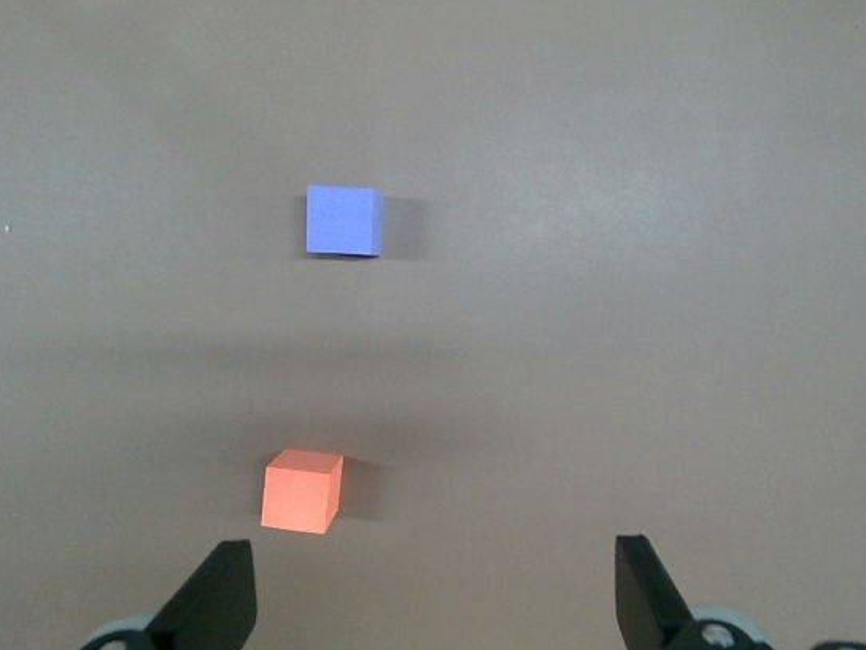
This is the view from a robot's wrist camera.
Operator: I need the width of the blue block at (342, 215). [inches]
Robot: Approximately 3 inches.
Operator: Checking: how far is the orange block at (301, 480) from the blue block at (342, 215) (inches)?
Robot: Approximately 10 inches.
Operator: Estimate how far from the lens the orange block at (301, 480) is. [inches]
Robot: Approximately 23 inches.
